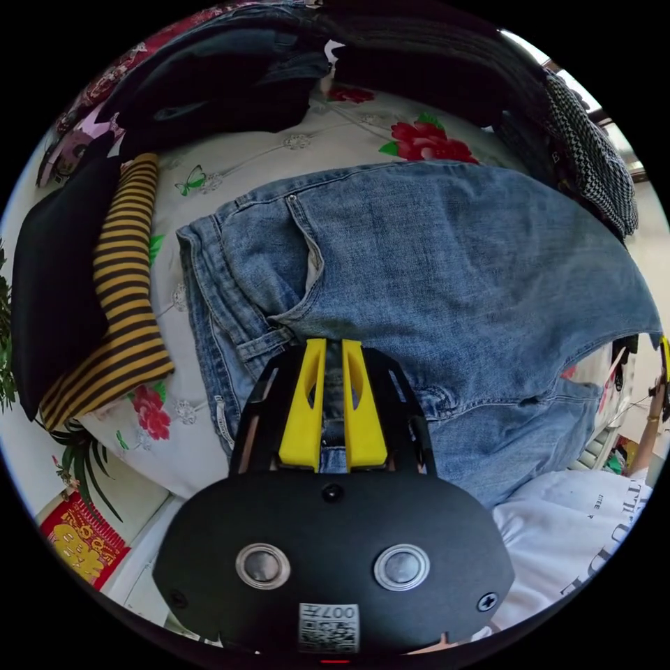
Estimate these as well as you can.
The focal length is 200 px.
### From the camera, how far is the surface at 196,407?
Approx. 7.9 in.

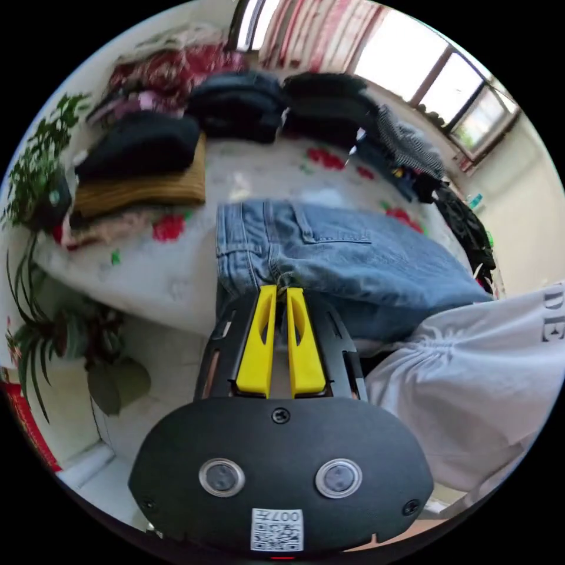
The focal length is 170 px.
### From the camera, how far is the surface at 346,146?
Approx. 20.1 in.

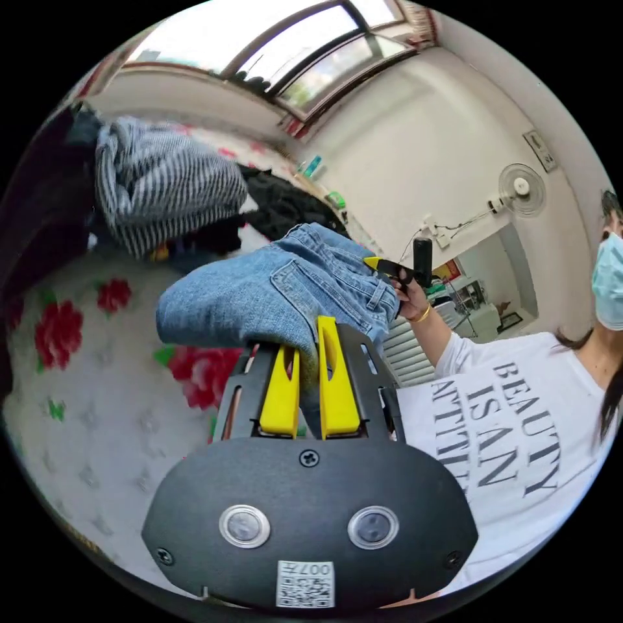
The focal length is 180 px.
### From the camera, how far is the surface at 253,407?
Approx. 2.6 in.

